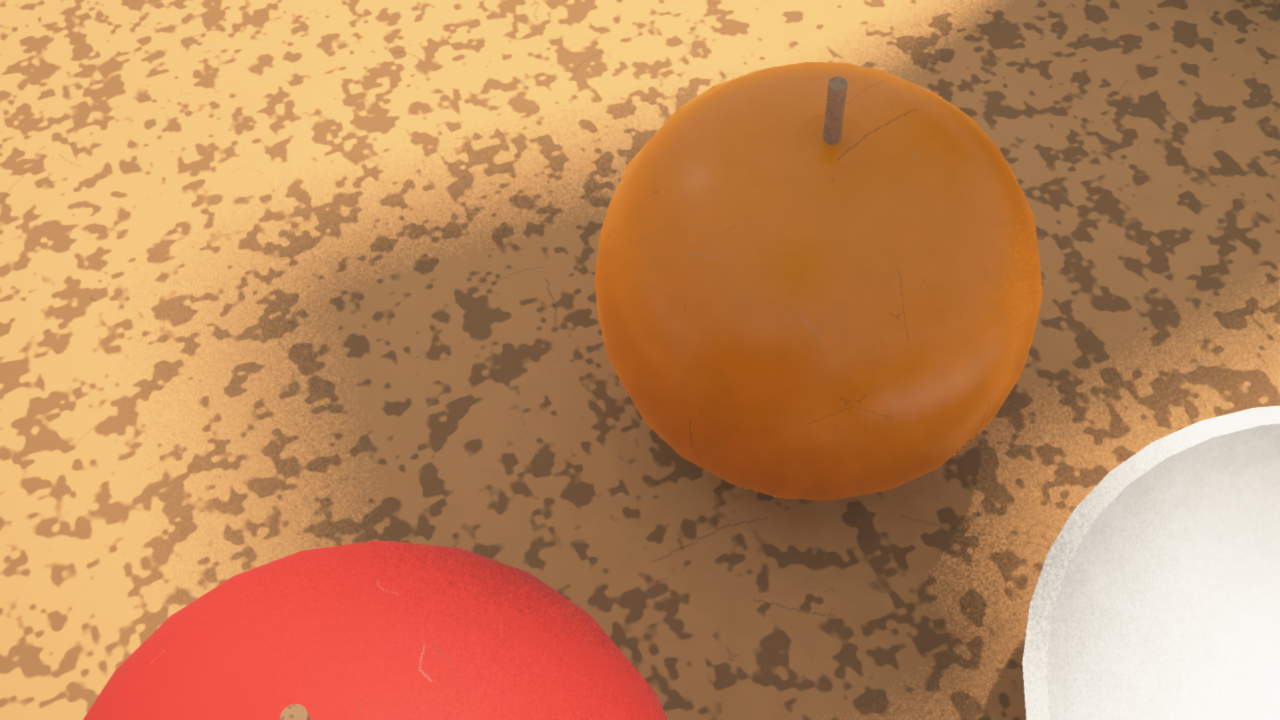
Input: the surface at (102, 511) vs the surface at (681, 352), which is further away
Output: The surface at (102, 511).
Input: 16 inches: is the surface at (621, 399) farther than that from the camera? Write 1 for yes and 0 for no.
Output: 0
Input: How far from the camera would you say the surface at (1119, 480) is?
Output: Around 8.1 inches.
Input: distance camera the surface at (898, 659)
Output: Around 8.6 inches.
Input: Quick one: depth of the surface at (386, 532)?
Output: Around 9.2 inches.
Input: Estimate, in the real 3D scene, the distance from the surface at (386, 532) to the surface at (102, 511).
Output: Around 1.9 inches.
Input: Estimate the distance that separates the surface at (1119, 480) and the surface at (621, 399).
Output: Around 3.3 inches.
